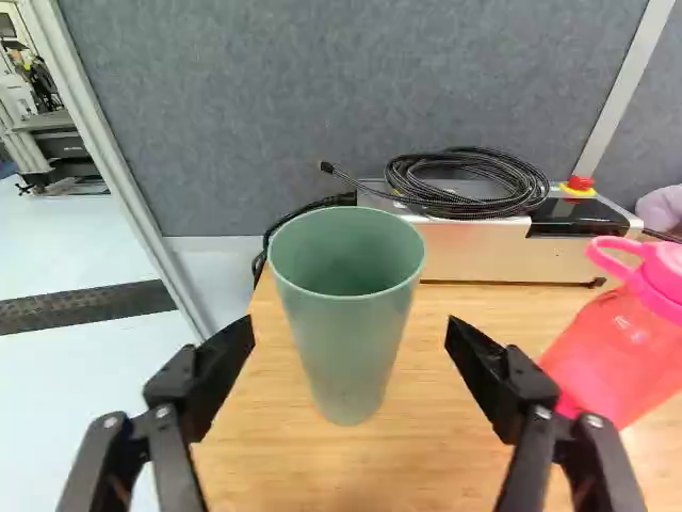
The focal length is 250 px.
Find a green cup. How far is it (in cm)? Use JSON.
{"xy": [346, 321], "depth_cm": 11.9}
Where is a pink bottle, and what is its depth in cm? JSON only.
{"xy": [629, 346], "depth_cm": 13.9}
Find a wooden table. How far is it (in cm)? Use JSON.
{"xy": [410, 453], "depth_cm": 20.2}
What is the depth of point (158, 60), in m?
0.355
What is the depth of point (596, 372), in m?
0.157
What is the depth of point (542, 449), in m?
0.090
